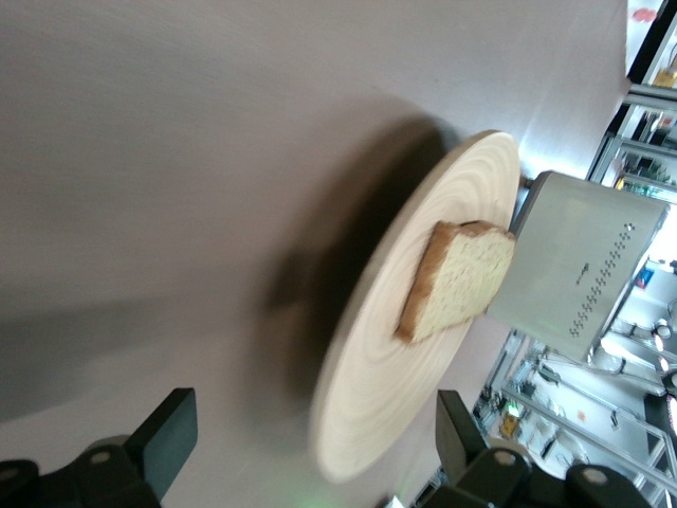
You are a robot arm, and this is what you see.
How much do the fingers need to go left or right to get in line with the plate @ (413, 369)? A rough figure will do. Right by 80 millimeters.
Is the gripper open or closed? The gripper is open, with its two black fingers spread wide apart.
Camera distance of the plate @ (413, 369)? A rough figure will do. 402 millimeters.
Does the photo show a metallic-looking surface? Yes, it does.
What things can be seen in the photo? A slice of bread on a round wooden plate, a pale box-shaped object with dark writing, a smooth grey surface, black gripper fingers, and a cluttered background with metal frames.
